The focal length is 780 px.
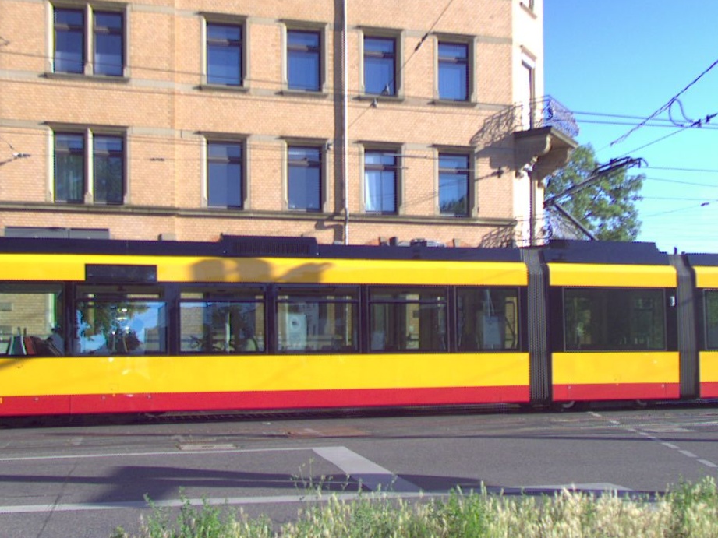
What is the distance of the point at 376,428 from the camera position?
41.6 feet

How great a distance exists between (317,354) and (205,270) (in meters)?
2.54

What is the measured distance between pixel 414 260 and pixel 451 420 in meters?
3.05

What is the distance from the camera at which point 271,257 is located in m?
14.8

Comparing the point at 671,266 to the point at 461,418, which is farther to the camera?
the point at 671,266

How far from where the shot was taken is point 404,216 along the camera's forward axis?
23.5 metres

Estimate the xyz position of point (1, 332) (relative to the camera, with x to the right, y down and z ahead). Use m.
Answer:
(-6.14, 1.03, 12.87)

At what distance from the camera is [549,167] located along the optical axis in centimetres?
2660

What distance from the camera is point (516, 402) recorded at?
50.5ft

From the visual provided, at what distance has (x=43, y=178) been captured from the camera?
20.6 meters

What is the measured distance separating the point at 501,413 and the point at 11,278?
31.3 feet

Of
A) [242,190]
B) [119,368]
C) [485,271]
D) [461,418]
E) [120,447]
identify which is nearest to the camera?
[120,447]

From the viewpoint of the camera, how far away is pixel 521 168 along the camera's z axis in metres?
25.2

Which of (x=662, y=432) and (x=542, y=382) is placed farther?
(x=542, y=382)

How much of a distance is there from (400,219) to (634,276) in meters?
8.45

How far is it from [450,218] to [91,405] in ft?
44.7

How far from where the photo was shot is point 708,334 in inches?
665

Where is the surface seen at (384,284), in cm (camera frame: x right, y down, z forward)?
(46, 29, 1482)

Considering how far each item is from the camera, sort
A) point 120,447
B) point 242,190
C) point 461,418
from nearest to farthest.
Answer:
point 120,447 < point 461,418 < point 242,190

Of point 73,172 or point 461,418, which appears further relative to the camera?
point 73,172

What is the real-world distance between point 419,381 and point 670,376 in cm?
550

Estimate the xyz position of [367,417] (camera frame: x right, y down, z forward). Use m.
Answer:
(0.16, 2.82, 15.07)

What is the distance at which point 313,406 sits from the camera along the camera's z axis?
46.5 ft
